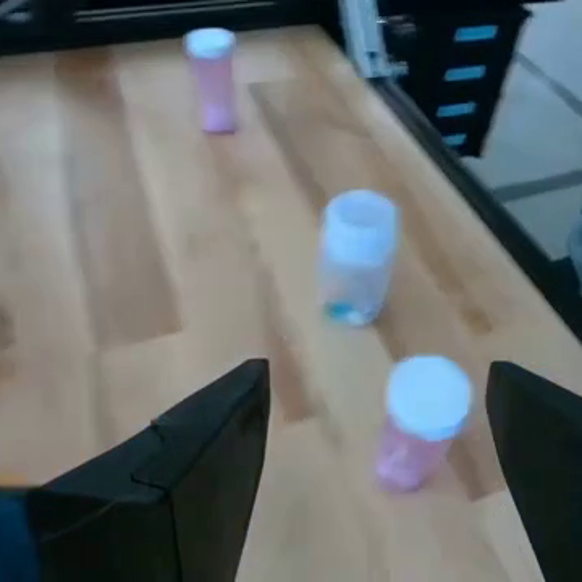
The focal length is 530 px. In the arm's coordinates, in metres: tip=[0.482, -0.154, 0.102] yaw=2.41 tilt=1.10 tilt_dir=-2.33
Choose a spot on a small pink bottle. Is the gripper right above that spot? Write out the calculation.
Small pink bottle: pixel (417, 424)
Spot straight below the gripper: (353, 553)
Error right in the image ≈ 0.016 m
Error up in the image ≈ 0.021 m
Image right, in the arm's axes = (cos(yaw), sin(yaw)) = (cos(2.41), sin(2.41)) = (-0.744, 0.668)
Image up, in the arm's axes = (-sin(yaw), cos(yaw)) = (-0.668, -0.744)
Move = error right × image right + error up × image up = 0.016 × (-0.744, 0.668) + 0.021 × (-0.668, -0.744) = (-0.026, -0.005) m
Goal = tip + move = (0.482, -0.154) + (-0.026, -0.005) = (0.456, -0.159) m
Distance to move = √((-0.026)² + (-0.005)²) = 0.026 m
Lined up (within 0.02 m)? 0.026 ≥ 0.02, so no
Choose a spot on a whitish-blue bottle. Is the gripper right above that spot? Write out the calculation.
Whitish-blue bottle: pixel (358, 257)
Spot straight below the gripper: (353, 553)
Error right in the image ≈ 0.000 m
Error up in the image ≈ 0.101 m
Image right, in the arm's axes = (cos(yaw), sin(yaw)) = (cos(2.41), sin(2.41)) = (-0.744, 0.668)
Image up, in the arm's axes = (-sin(yaw), cos(yaw)) = (-0.668, -0.744)
Move = error right × image right + error up × image up = 0.000 × (-0.744, 0.668) + 0.101 × (-0.668, -0.744) = (-0.067, -0.075) m
Goal = tip + move = (0.482, -0.154) + (-0.067, -0.075) = (0.415, -0.229) m
Distance to move = √((-0.067)² + (-0.075)²) = 0.101 m
Lined up (within 0.02 m)? 0.101 ≥ 0.02, so no
